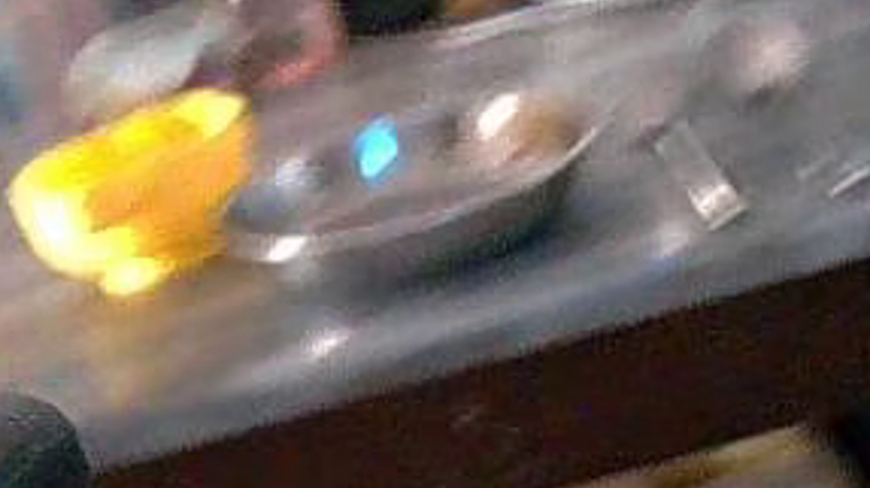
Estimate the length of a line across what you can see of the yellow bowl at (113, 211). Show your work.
Real span ~ 10.3 cm
Endpoints: (32, 247), (251, 150)
Span in the image = sqrt((251 - 32)**2 + (247 - 150)**2) = 240 px
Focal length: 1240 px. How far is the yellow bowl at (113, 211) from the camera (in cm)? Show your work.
Distance = focal length * real span / span in the image = 1240 * 10.3 / 240 = 53.2 cm
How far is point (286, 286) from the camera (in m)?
0.496
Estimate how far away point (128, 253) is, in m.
0.522
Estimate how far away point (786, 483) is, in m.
1.025
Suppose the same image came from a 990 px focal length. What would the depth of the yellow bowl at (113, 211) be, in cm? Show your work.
Distance = focal length * real span / span in the image = 990 * 10.3 / 240 = 42.5 cm
